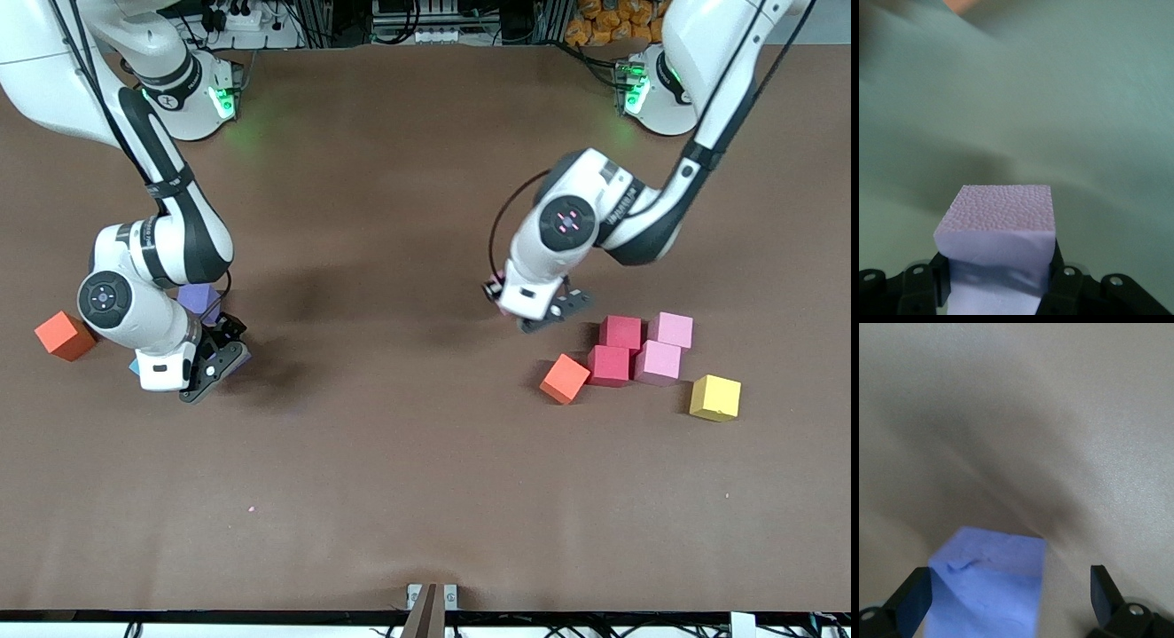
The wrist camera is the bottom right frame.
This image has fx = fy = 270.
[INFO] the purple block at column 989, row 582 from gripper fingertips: 3 cm
